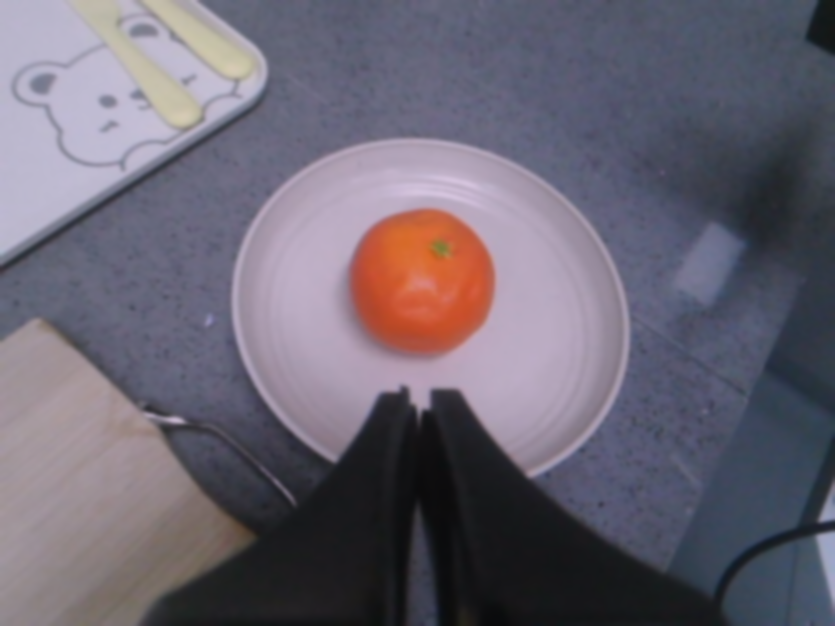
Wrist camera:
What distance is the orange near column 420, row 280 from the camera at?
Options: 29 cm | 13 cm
29 cm

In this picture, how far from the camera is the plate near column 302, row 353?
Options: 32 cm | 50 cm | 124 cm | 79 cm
32 cm

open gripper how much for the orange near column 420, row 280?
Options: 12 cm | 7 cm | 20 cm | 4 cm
7 cm

